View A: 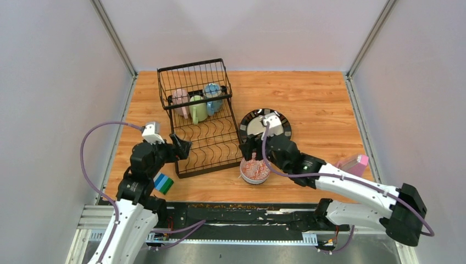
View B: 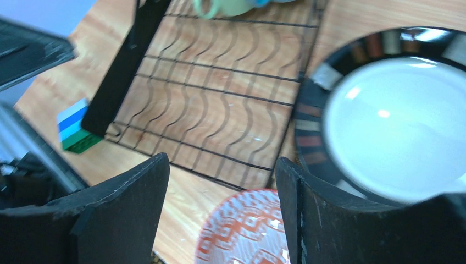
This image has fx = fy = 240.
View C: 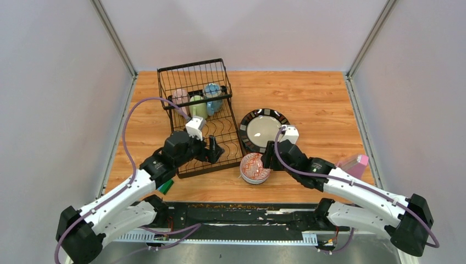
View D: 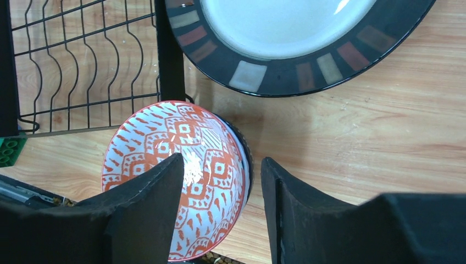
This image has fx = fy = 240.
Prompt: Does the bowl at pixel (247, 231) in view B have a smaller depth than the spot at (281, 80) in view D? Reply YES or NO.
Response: NO.

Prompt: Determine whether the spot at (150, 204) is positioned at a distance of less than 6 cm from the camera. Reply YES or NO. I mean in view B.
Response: NO.

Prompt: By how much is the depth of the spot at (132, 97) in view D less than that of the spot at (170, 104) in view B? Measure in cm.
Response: 11.3 cm.

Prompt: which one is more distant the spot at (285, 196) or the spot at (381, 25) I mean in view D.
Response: The spot at (381, 25).

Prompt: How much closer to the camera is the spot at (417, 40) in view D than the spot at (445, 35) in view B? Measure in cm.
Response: 3.9 cm.

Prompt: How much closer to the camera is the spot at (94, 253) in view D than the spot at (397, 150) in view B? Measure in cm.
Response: 18.3 cm.

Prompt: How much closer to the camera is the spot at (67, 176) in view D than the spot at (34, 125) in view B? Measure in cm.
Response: 13.5 cm.

